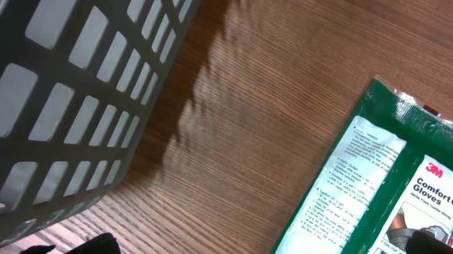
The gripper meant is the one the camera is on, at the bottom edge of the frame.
### How far am I from the packet at column 399, row 180, measured at the fingertips (centimeters)?
19.3

